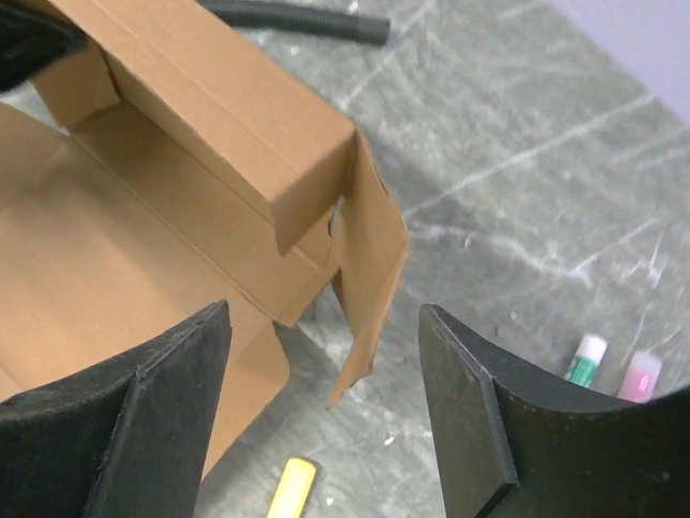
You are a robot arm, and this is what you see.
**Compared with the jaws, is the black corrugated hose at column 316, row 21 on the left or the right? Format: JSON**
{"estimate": "left"}

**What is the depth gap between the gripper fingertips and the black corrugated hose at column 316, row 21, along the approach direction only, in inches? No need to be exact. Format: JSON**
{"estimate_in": 15}

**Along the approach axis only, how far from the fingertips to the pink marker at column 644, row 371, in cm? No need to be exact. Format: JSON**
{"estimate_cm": 10}

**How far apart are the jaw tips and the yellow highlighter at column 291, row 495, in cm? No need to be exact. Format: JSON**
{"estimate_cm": 28}

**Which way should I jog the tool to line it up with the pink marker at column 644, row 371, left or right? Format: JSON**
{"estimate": "right"}

